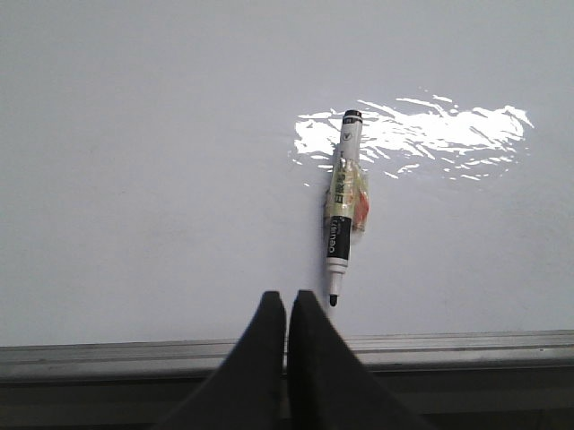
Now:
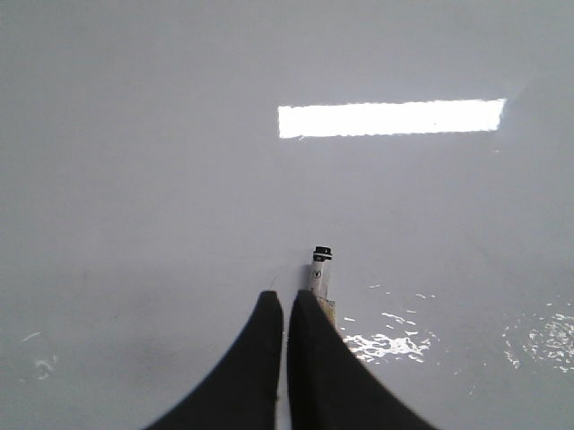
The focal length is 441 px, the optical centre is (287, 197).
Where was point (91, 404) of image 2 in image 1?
[94, 279]
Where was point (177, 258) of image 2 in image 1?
[189, 135]
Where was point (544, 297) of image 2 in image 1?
out of view
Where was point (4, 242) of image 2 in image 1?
[7, 118]
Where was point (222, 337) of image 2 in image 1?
[240, 213]
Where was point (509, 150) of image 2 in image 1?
[546, 28]
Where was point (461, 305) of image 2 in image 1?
[506, 181]
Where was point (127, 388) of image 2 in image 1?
[135, 263]
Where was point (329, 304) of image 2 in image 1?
[358, 173]
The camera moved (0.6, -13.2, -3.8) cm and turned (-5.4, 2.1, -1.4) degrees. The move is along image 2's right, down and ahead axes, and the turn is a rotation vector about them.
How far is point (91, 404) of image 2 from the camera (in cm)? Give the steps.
Same point in image 1: (94, 279)
Lens distortion: small
Corrected for the turn = (94, 279) rotated by (5.4, -2.1, 1.4) degrees = (76, 233)
Disparity in y = 233 - 404 = -171 px
Pixels from centre = 233 - 197 = 36 px
Depth = (focal length * move down - pixels from centre * move ahead) / disparity = (441 * (-13.2) - 36 * (-3.8)) / (-171) = (-5821.2 - (-136.8)) / (-171) = -5684.4 / (-171) = 33.2 cm
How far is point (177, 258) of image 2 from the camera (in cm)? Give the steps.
Same point in image 1: (189, 135)
Lens distortion: small
Corrected for the turn = (189, 135) rotated by (5.4, -2.1, 1.4) degrees = (172, 88)
Disparity in y = 88 - 258 = -170 px
Pixels from centre = 88 - 197 = -109 px
Depth = (focal length * move down - pixels from centre * move ahead) / disparity = (441 * (-13.2) - (-109) * (-3.8)) / (-170) = (-5821.2 - 414.2) / (-170) = -6235.4 / (-170) = 36.7 cm
